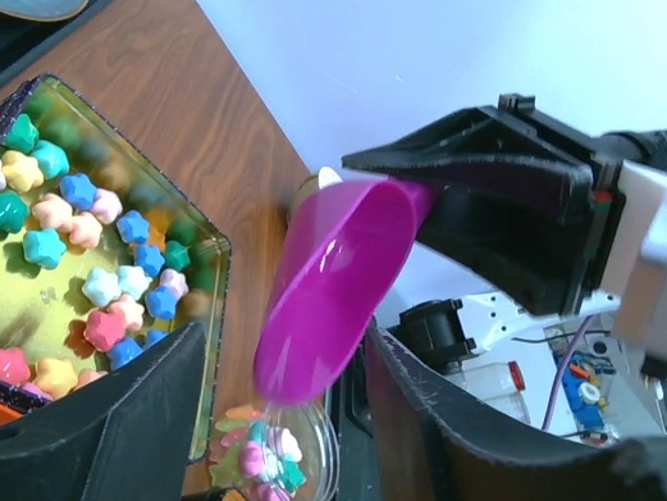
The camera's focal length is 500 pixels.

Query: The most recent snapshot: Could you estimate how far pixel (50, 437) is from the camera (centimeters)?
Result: 6.6
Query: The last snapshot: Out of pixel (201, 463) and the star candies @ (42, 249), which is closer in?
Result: star candies @ (42, 249)
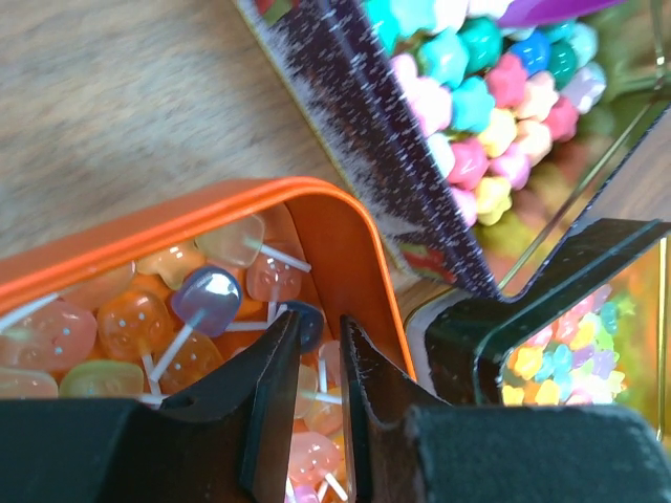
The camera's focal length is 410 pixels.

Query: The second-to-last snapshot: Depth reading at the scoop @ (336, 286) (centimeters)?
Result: 22.2
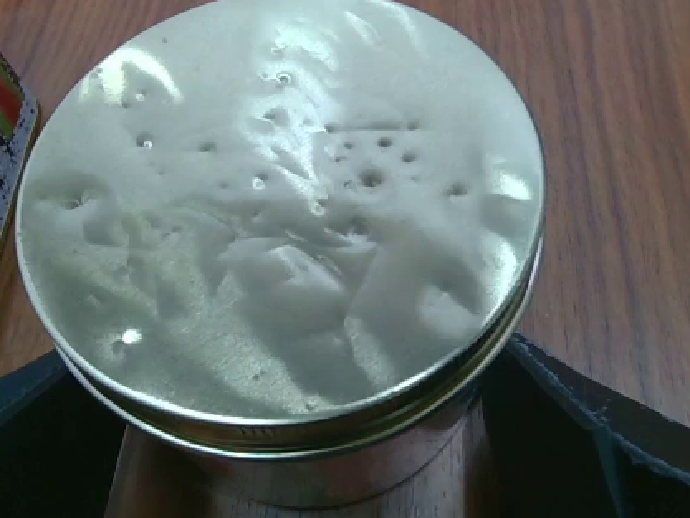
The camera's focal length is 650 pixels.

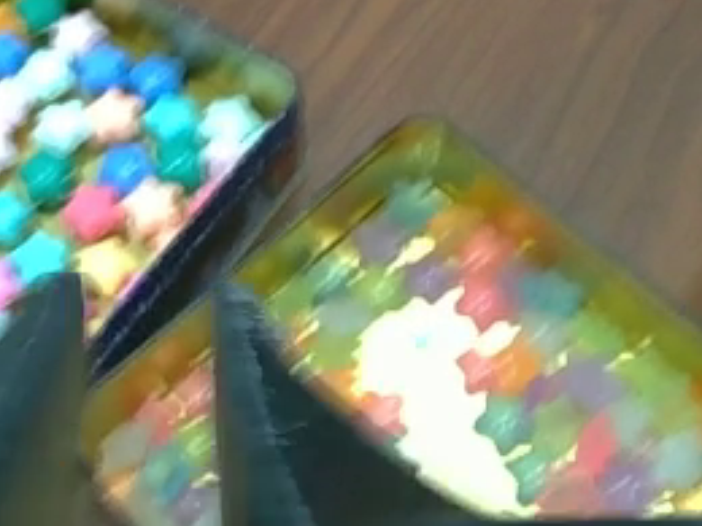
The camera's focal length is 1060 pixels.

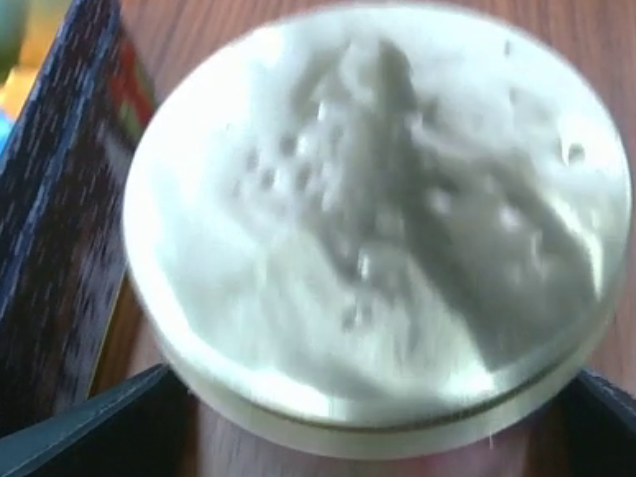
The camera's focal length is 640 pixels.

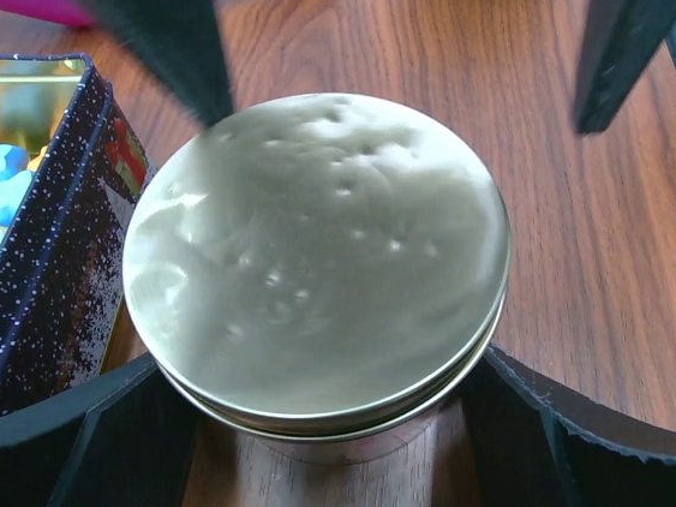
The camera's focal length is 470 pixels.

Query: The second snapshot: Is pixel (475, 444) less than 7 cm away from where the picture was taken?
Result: Yes
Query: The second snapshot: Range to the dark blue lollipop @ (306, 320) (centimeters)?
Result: 15.4
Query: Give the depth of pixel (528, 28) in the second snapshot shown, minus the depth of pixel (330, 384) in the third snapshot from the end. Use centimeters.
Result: -19.9
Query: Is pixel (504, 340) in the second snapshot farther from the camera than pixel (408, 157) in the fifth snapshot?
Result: Yes
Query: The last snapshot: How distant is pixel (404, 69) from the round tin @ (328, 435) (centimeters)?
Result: 19.0
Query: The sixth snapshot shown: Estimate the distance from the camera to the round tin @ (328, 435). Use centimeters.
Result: 8.9
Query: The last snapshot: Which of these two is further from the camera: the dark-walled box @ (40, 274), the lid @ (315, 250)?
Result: dark-walled box
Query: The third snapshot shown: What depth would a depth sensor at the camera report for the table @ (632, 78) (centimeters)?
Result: 19.1
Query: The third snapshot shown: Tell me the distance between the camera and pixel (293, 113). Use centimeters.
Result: 10.4
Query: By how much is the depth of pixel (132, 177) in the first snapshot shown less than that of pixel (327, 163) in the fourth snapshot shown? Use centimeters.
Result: 9.9
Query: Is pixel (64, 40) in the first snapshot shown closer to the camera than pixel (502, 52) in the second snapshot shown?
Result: No
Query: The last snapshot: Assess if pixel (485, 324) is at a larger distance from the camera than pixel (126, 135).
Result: No
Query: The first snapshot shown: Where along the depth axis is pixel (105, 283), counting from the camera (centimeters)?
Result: 29.4
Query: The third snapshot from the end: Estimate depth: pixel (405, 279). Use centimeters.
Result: 39.6
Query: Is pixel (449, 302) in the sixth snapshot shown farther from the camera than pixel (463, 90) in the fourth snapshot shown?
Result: No
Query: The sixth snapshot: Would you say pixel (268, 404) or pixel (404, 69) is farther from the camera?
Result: pixel (404, 69)
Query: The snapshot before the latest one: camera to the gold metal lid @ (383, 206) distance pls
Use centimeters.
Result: 9.6
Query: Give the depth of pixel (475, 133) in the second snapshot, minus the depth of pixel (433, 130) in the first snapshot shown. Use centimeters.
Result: -9.1
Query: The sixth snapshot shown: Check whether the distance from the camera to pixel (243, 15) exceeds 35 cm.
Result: No
